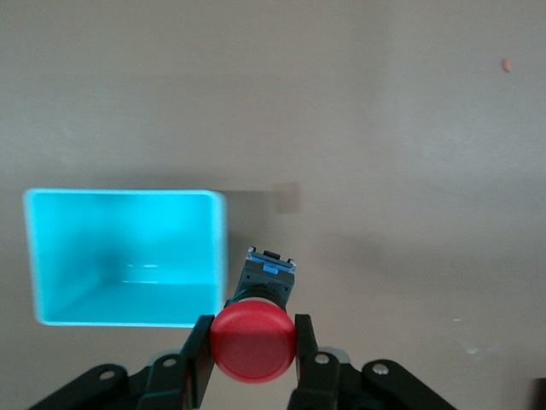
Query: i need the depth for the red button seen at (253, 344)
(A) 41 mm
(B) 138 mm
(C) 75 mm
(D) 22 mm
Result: B
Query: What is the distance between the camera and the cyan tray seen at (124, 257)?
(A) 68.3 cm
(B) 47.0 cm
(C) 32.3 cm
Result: C
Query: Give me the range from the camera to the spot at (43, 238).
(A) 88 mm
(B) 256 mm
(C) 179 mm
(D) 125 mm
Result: B
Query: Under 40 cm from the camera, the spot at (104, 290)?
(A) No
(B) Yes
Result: B
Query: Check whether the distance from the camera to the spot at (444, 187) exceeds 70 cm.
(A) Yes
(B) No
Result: B
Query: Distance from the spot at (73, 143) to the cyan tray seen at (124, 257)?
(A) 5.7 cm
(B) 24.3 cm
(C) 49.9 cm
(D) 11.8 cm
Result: D
